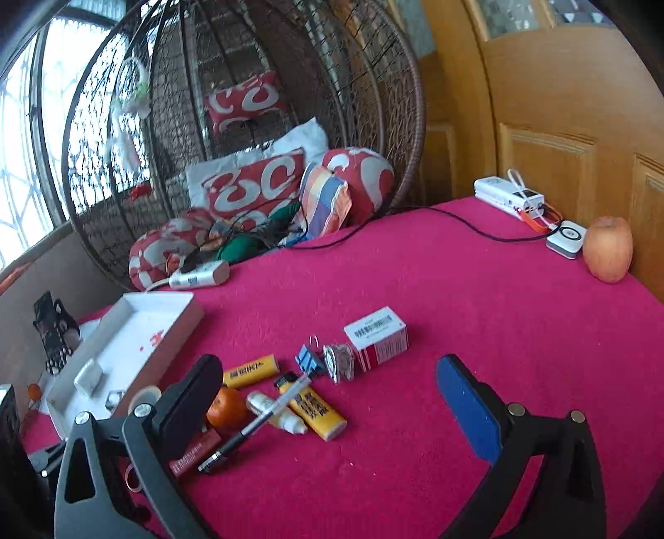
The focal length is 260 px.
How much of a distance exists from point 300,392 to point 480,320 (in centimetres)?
18.8

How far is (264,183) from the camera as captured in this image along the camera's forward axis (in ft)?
2.652

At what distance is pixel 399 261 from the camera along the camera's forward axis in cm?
34.9

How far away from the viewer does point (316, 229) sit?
1.688ft

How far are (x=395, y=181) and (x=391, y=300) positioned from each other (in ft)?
1.018

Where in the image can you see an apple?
(608, 249)

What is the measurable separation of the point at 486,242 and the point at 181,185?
1016 mm

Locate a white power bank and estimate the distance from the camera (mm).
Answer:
[506, 195], 363 mm

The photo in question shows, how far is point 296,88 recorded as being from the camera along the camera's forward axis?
0.788 metres

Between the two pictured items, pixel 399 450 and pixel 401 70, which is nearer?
pixel 399 450

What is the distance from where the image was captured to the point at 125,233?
0.602 meters

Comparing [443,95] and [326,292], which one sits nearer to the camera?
[326,292]

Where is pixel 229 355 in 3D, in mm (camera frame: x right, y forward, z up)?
(-119, 281, -90)

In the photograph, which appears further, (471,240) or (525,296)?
(471,240)

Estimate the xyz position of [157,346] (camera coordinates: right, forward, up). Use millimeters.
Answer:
(-217, 263, -84)

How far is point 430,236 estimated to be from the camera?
1.247 feet

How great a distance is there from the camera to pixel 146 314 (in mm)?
401

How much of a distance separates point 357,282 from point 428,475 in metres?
0.249

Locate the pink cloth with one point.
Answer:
(415,270)

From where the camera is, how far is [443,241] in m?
0.360
